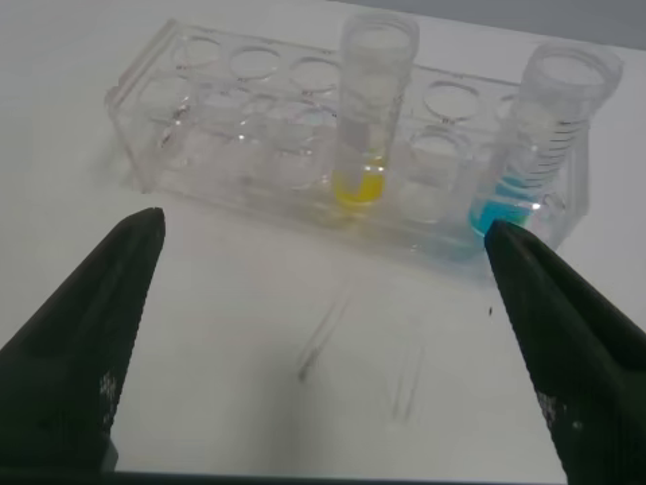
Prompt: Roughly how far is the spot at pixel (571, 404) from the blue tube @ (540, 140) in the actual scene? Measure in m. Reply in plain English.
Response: It comes to 0.128 m.

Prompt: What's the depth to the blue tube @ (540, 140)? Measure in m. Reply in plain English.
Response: 0.184 m.

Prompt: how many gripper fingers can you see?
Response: two

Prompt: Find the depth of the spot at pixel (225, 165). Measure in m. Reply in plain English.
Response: It's roughly 0.280 m from the lens.

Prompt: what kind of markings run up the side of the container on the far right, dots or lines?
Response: lines

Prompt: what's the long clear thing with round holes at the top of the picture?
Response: a test tube rack

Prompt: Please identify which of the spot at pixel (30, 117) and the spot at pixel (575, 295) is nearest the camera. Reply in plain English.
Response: Pretty sure it's the spot at pixel (575, 295).

